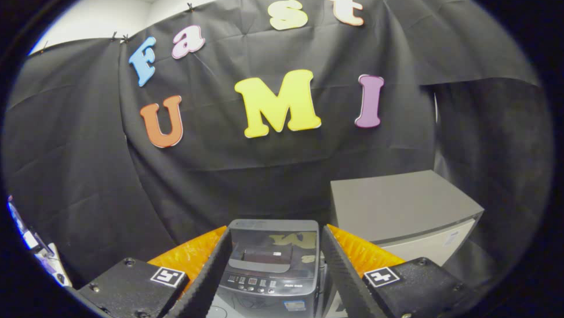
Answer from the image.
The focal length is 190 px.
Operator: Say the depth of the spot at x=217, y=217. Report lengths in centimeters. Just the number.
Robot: 108.4
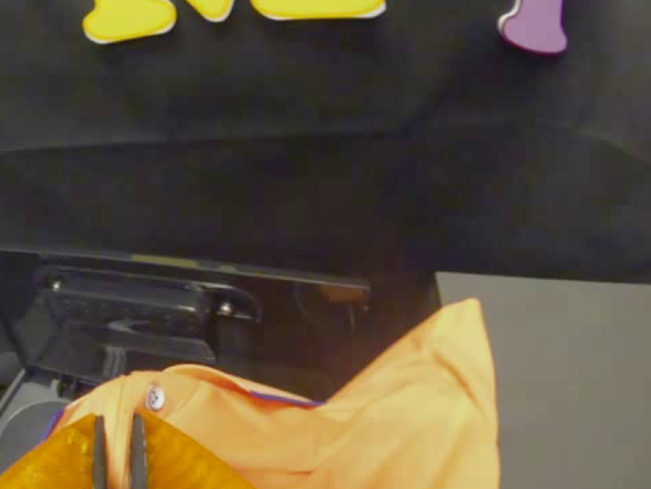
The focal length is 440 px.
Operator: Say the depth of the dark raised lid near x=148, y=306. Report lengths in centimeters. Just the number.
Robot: 31.5
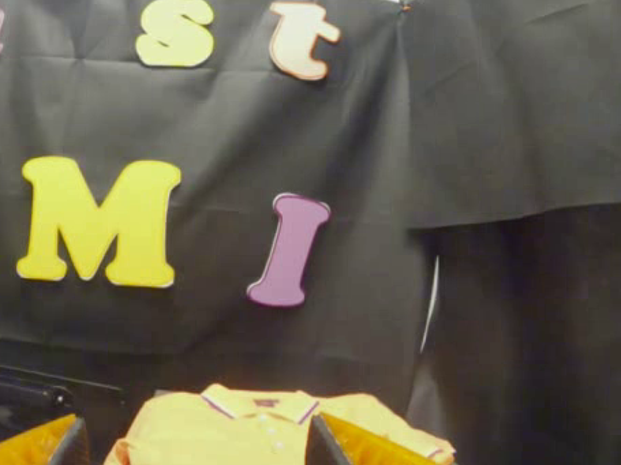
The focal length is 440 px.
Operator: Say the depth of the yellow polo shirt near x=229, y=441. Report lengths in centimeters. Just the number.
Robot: 44.1
